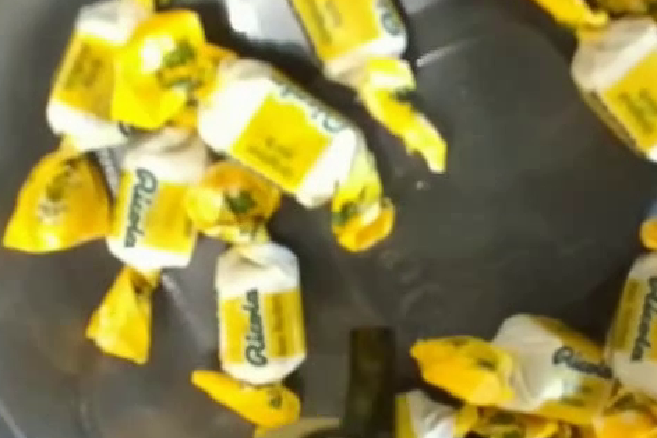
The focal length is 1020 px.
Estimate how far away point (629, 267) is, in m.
0.18
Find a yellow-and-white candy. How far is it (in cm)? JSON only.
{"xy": [260, 268], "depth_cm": 17.4}
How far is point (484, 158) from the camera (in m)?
0.18
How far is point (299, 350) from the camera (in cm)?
17.9
